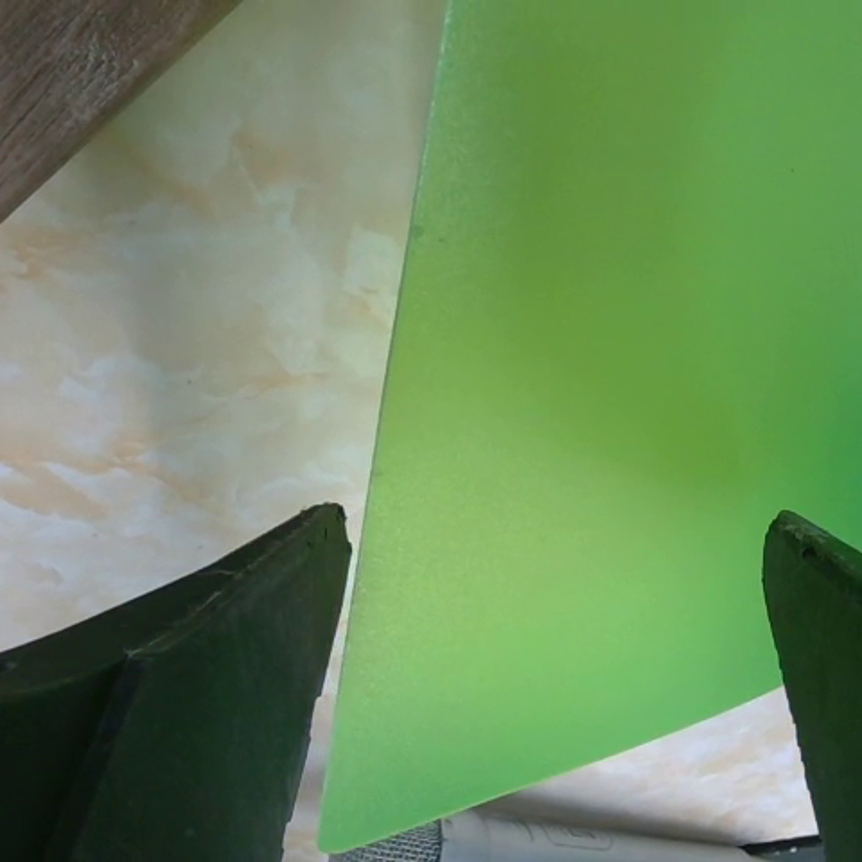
Operator: To get my fingers lined up with the green sheet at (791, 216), which way and how far do I move sideways?
(A) right 5.8 centimeters
(B) left 5.8 centimeters
Robot: A
Operator: After going 5 centimeters forward, am I still short of the green sheet?
(A) Yes
(B) No
Robot: A
